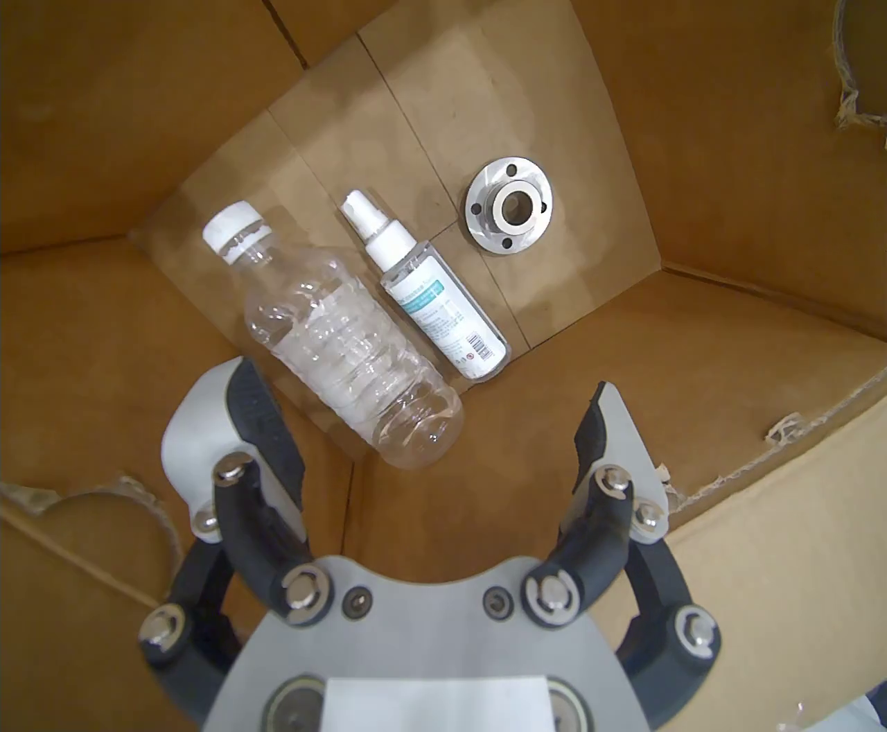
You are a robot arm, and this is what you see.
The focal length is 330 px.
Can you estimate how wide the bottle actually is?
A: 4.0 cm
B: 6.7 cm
B
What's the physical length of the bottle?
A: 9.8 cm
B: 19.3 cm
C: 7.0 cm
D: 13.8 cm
B
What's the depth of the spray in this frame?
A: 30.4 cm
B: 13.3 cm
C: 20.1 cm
C
